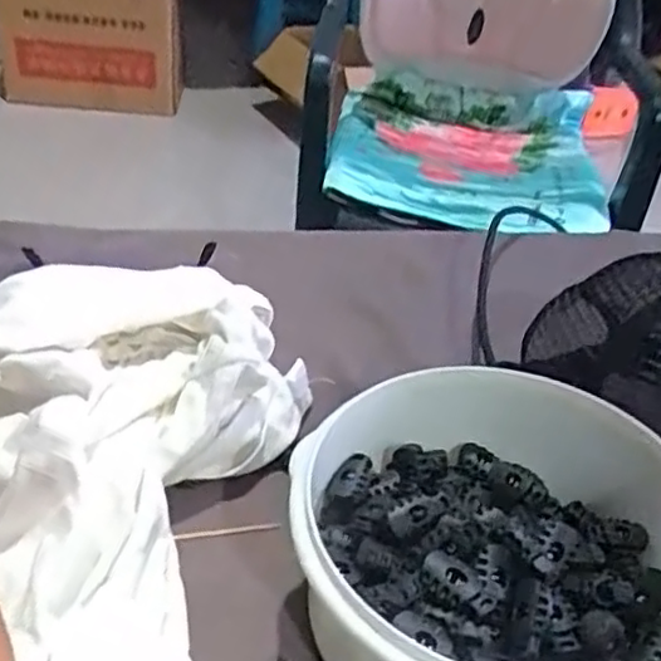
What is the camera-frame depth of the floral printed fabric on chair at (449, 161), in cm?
115.8
